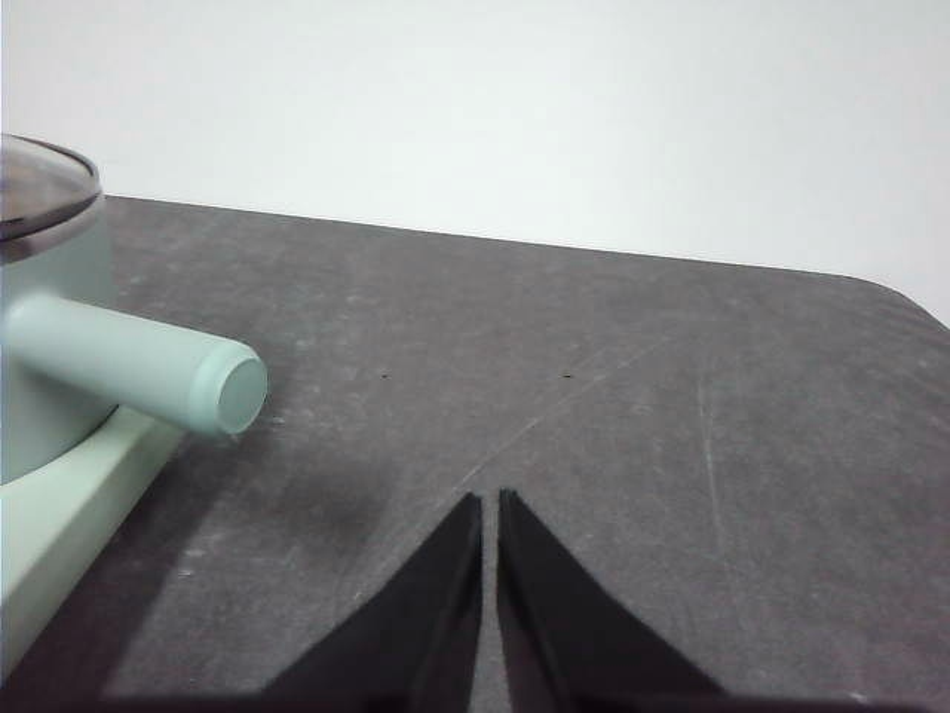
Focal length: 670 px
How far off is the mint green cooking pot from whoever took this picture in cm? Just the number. 21.3
